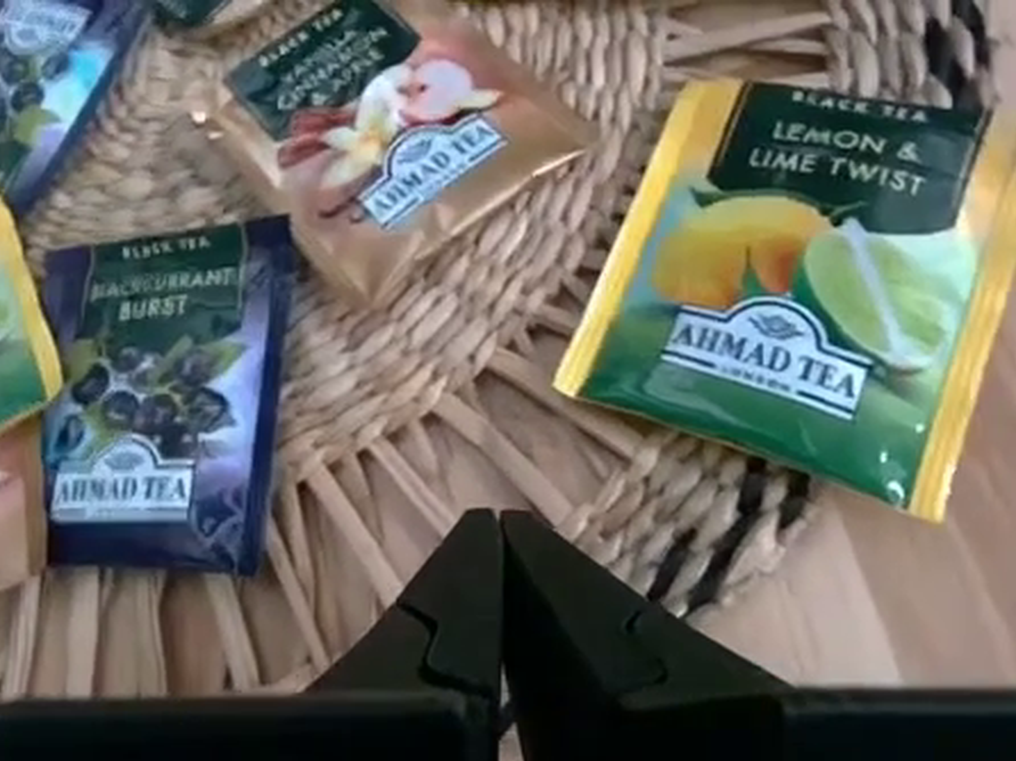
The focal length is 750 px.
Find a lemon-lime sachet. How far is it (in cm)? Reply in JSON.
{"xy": [814, 288], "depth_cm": 12.8}
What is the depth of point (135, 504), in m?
0.146
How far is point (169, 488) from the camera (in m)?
0.146
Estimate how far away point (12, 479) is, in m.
0.153
